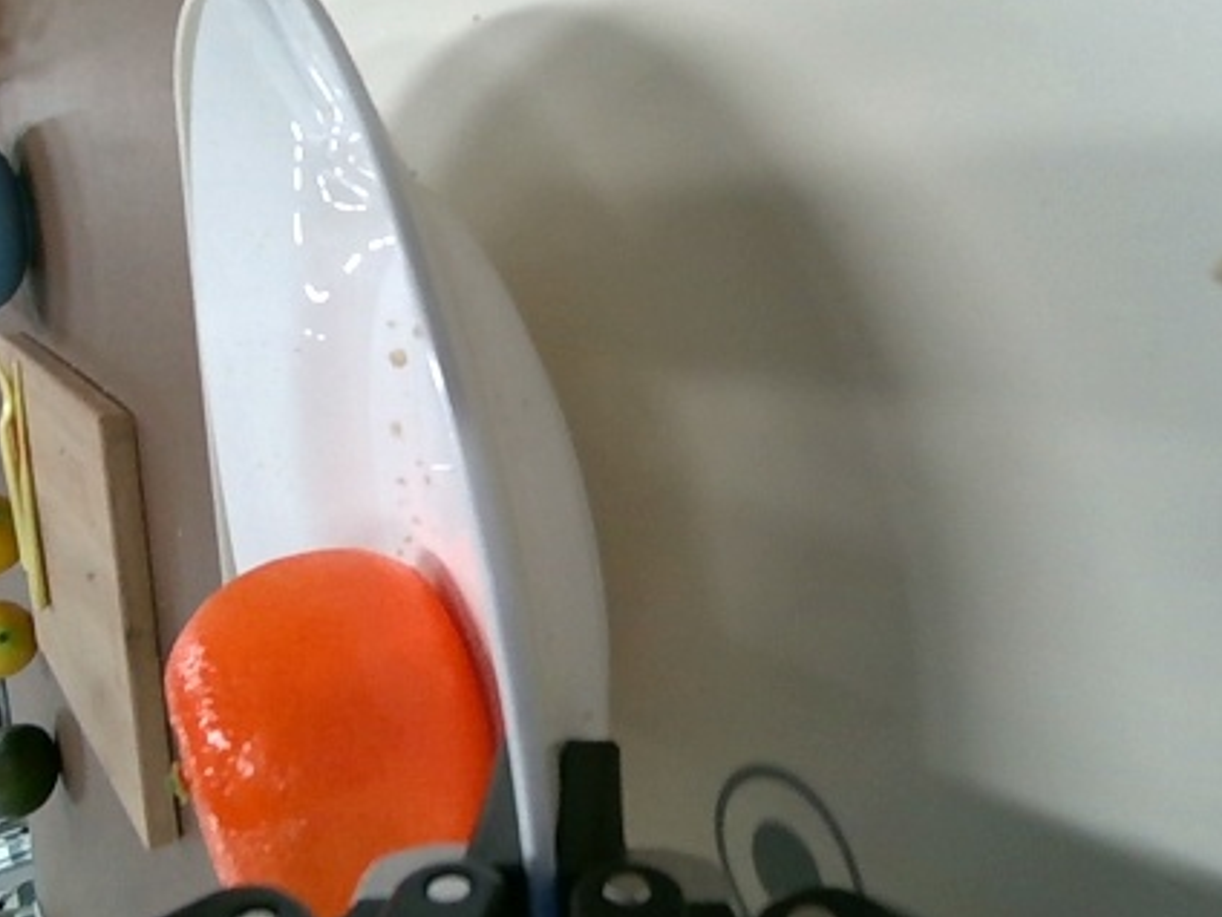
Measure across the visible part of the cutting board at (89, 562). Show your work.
Real size: about 25.3 cm
Opposite edges: (62, 362), (122, 802)
Size in pixels = sqrt((122 - 62)^2 + (802 - 362)^2) = 444 px
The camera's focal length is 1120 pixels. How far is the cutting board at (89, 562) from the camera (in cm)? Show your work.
Distance from the camera = focal length * real size / size in pixels = 1120 * 25.3 / 444 = 63.8 cm
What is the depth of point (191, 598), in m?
0.504
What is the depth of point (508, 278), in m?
0.224
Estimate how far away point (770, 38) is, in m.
0.157
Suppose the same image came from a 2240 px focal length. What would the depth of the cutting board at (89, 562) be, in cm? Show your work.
Distance from the camera = focal length * real size / size in pixels = 2240 * 25.3 / 444 = 127.6 cm
